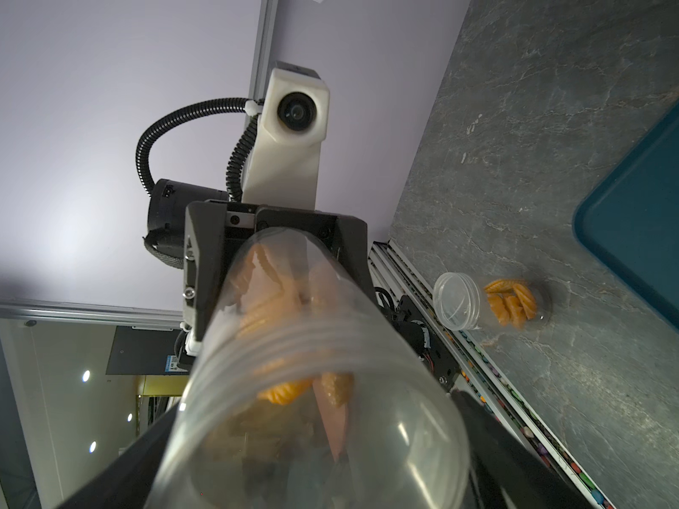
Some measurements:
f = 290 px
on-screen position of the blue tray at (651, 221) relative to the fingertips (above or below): Above.
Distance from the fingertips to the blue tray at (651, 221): 363 millimetres.
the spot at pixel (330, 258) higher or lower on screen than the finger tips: Higher.
